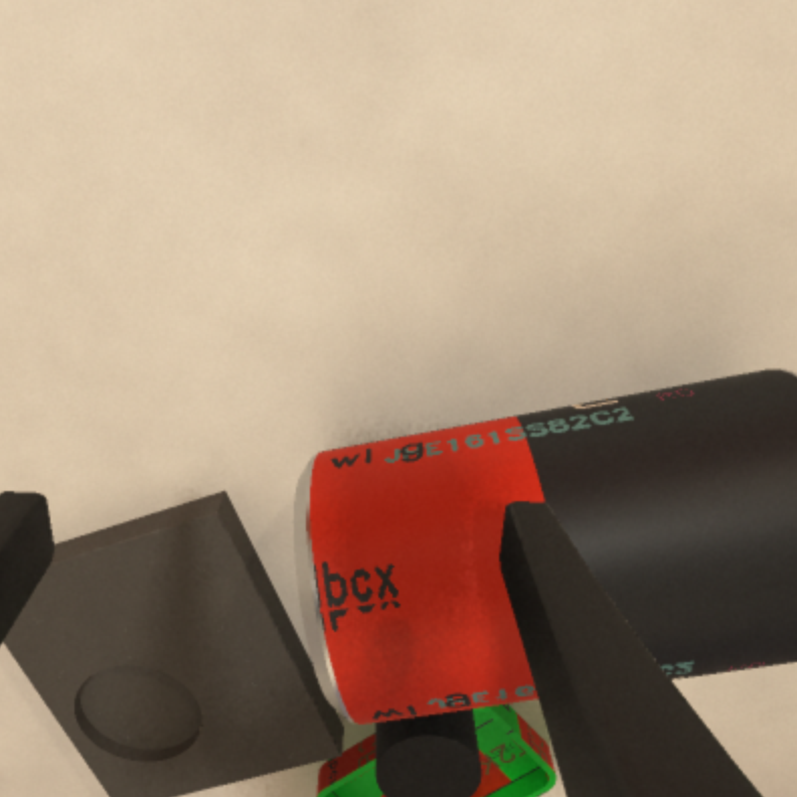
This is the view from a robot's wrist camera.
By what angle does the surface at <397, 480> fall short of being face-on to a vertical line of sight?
About 73 deg.
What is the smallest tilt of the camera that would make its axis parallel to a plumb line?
About 24 deg.
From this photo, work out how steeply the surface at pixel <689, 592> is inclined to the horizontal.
About 13 deg.
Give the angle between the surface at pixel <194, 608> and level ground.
About 0 deg.
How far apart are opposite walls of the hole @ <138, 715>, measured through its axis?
About 4.1 centimetres.
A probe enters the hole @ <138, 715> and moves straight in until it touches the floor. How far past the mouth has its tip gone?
About 0.5 centimetres.
